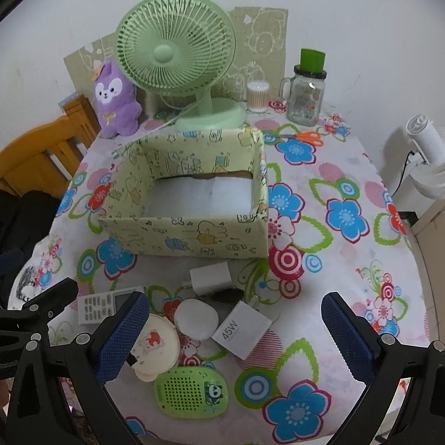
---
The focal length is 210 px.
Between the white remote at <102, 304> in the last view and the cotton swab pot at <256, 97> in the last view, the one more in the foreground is the white remote.
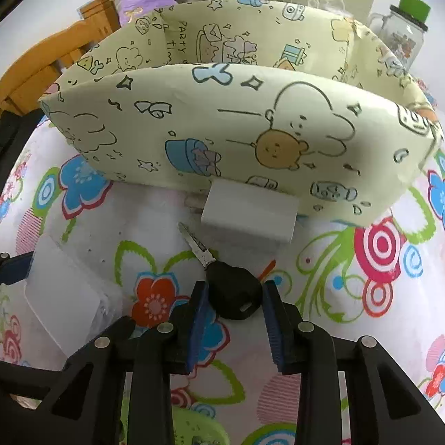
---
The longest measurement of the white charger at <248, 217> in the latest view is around 1.8 in.
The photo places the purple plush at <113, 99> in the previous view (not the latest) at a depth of 14.5 in.
